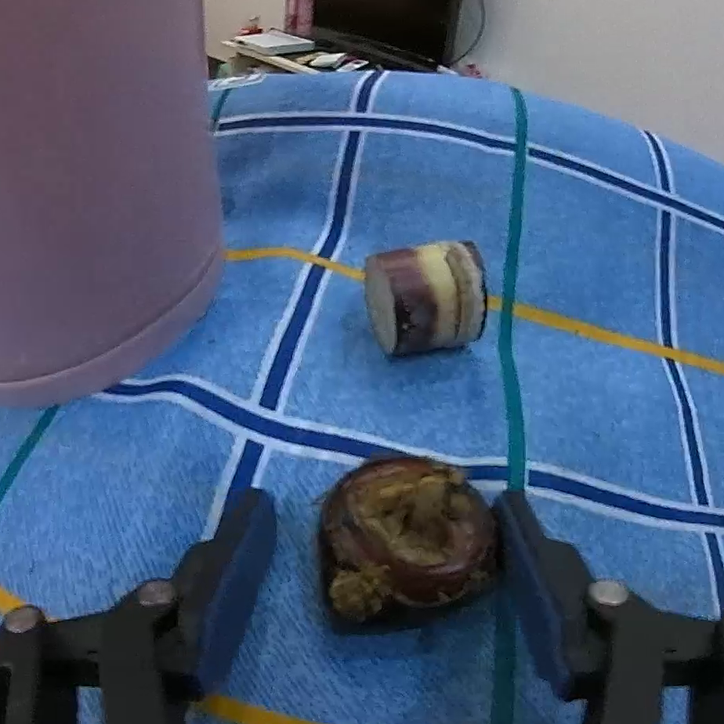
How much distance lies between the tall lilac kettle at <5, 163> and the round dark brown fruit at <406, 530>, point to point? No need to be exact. 13 centimetres
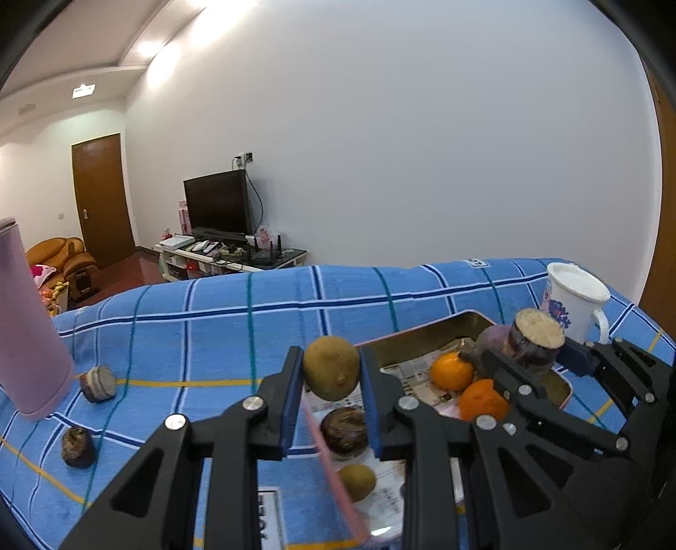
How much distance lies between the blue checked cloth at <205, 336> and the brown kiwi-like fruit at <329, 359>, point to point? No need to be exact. 21 centimetres
